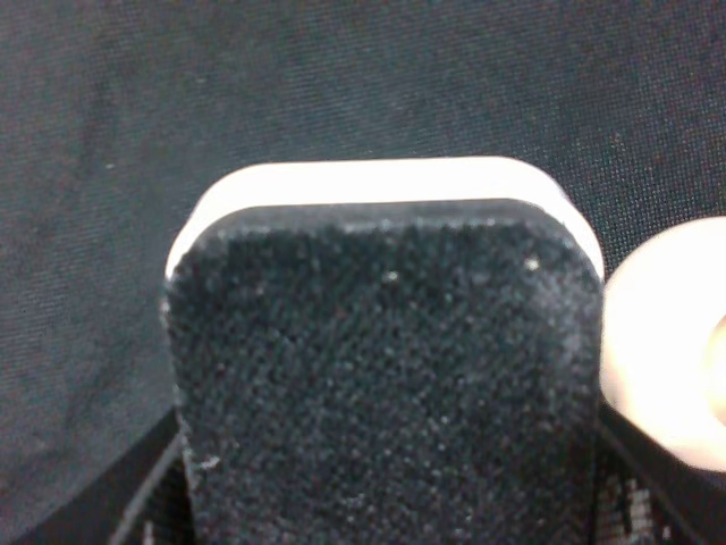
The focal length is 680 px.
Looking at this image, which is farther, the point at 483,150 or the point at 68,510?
the point at 483,150

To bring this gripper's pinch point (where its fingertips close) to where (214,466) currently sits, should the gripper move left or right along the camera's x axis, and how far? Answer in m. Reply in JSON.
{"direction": "left", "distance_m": 0.024}

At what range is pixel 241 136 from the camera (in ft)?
0.81

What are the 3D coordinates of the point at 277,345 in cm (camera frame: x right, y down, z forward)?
(-1.0, 0.9, 8.6)

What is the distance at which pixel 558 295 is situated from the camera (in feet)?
0.28

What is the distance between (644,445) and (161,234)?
7.63 inches

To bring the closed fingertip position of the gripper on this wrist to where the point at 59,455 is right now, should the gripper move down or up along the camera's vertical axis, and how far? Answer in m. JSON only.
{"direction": "down", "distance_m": 0.038}

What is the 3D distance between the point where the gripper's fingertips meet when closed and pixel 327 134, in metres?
0.15

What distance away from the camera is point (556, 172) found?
0.25 meters

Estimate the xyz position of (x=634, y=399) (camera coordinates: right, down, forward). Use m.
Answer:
(0.087, 0.039, 0.220)

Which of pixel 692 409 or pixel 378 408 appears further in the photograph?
pixel 692 409

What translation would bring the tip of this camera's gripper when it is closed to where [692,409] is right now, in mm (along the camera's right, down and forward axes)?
(96, 9, 89)

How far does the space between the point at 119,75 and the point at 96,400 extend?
4.74 inches

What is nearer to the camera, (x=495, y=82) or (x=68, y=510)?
(x=68, y=510)

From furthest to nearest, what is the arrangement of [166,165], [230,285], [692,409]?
[166,165]
[692,409]
[230,285]

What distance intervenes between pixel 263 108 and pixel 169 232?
56 millimetres

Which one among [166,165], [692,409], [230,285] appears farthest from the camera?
[166,165]

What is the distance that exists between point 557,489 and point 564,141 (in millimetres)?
185

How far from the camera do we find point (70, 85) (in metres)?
0.24

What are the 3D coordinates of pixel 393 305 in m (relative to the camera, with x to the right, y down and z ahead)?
(0.004, 0.004, 0.084)

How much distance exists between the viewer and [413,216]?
0.08m

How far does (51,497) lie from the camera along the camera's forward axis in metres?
0.27

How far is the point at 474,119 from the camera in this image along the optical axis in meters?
0.25

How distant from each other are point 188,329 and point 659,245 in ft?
0.63

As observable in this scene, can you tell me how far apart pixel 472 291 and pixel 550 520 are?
35mm

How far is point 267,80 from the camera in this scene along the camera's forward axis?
0.800 feet

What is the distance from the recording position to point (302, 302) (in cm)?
8.4
